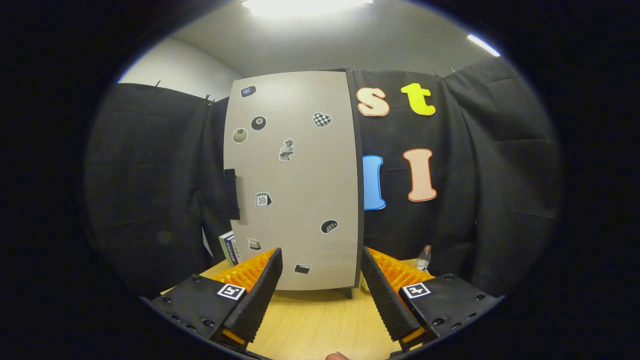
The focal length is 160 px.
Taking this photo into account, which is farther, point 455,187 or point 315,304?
point 455,187

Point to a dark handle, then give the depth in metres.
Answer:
(230,194), 0.358 metres

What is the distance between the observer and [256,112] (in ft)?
1.178

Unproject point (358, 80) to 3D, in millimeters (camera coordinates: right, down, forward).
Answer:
(231, -818, 860)

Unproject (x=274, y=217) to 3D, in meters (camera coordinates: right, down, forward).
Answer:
(-0.121, 0.087, 0.378)

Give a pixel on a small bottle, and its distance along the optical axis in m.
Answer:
(423, 258), 0.527 m

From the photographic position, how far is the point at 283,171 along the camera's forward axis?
14.75 inches

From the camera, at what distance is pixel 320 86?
1.214 feet

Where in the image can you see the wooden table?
[320, 320]

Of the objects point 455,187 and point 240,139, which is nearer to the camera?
point 240,139

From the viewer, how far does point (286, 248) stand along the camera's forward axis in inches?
15.05

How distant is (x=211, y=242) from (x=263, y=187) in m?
0.981

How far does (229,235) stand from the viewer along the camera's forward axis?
59.8 centimetres

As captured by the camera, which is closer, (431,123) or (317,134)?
(317,134)

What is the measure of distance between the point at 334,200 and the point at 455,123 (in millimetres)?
949

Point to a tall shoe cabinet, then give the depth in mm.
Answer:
(293,180), 377 mm

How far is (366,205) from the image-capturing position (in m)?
0.860

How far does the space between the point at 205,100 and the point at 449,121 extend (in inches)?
72.78

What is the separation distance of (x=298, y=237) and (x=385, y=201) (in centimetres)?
60.2

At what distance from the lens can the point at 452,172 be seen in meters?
0.714

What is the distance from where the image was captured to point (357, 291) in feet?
1.736
